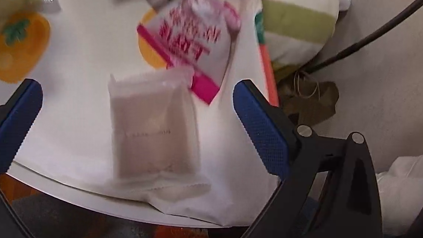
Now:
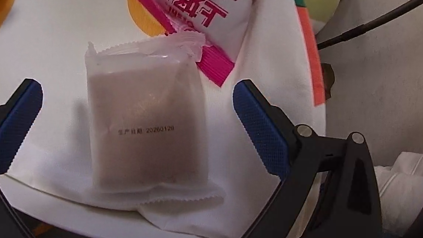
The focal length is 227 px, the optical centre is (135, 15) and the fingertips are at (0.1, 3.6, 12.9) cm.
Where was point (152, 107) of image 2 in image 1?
[156, 119]
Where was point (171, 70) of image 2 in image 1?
[169, 93]
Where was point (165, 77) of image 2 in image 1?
[165, 98]
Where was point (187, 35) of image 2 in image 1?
[181, 68]
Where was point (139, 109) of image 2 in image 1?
[147, 120]
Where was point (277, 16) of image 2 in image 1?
[246, 52]
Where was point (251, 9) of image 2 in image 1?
[231, 46]
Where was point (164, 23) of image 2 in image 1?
[166, 59]
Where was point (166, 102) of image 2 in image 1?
[166, 115]
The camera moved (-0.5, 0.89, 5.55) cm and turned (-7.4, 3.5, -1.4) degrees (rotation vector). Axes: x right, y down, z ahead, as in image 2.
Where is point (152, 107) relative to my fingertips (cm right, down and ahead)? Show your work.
In image 1: (156, 119)
Lens distortion: too large to triangulate
Depth ≈ 11.1 cm
Right of the camera ≈ 0.9 cm
Down from the camera ≈ 4.8 cm
Offset = (right, down, depth) - fingertips = (0.9, 4.8, 11.1) - (0.1, 3.6, 12.9) = (0.8, 1.2, -1.8) cm
Is that point where the fingertips would close? yes
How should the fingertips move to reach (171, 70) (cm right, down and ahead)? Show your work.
In image 1: (169, 93)
Lens distortion: small
With the camera's turn undone = (169, 93) rotated by (7.4, -3.5, 1.4) degrees = (153, 62)
Disparity in x = 153 - 171 = -18 px
Pixels from centre = 153 - 135 = 18 px
Depth = (focal length × move right - pixels from centre × move ahead) / disparity = (227 × (-0.5) - 18 × 5.55) / (-18) = (-113.5 - 99.9) / (-18) = -213.4 / (-18) = 11.9 cm
Right of the camera ≈ 2.0 cm
Down from the camera ≈ 3.0 cm
Offset = (right, down, depth) - fingertips = (2.0, 3.0, 11.9) - (0.1, 3.6, 12.9) = (1.9, -0.6, -1.0) cm
Is that point where the fingertips would close? yes
